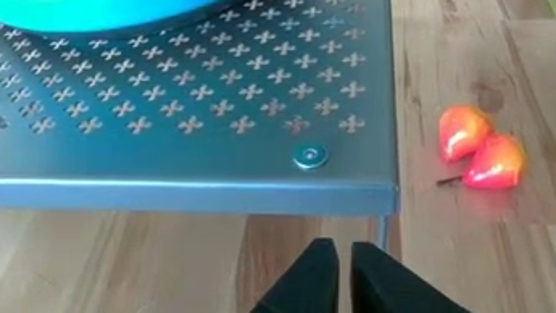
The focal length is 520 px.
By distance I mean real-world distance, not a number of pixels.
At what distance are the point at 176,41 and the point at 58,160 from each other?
0.063 metres

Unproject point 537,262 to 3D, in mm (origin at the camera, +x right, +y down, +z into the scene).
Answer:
(134, 54, 262)

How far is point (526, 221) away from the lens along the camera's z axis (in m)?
0.281

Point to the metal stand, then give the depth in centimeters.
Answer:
(145, 105), 16.5 centimeters

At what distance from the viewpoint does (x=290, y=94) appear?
0.160m

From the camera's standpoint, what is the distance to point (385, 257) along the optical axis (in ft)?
0.311

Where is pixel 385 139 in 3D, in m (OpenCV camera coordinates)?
(0.029, -0.004, 0.141)

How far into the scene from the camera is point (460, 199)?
0.297m

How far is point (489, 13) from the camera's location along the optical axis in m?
0.433

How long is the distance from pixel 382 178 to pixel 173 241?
19.6 centimetres

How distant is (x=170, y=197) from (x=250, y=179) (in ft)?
0.076

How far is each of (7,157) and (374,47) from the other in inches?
4.67

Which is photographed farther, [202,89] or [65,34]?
[65,34]

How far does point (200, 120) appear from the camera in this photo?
157mm

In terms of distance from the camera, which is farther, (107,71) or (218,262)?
(218,262)

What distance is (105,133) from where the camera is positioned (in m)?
0.158

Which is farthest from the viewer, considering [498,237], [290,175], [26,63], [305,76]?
[498,237]

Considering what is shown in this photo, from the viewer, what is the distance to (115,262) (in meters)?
0.295
